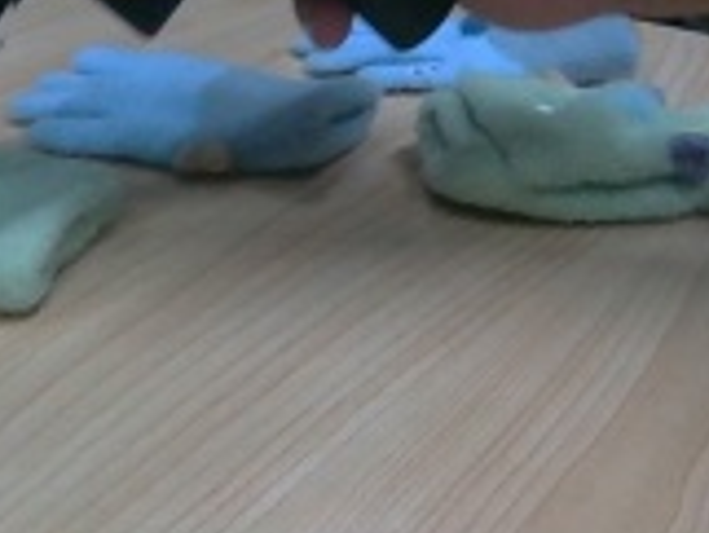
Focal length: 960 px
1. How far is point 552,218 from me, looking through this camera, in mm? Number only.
283
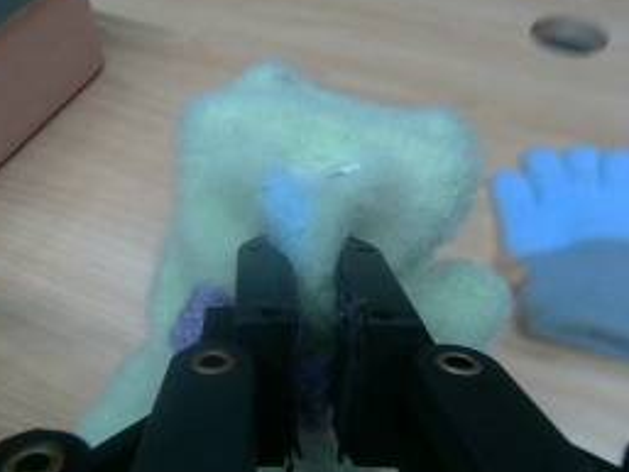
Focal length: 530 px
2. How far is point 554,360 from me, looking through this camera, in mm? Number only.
236
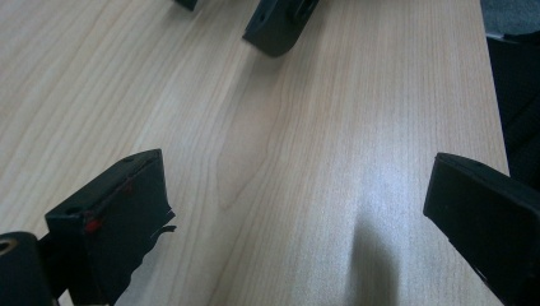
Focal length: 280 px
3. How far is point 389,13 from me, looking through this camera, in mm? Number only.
186
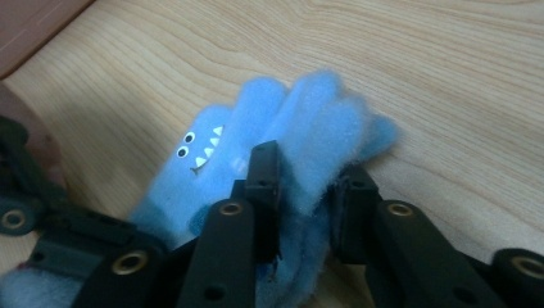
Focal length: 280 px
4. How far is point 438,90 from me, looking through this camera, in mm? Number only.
115
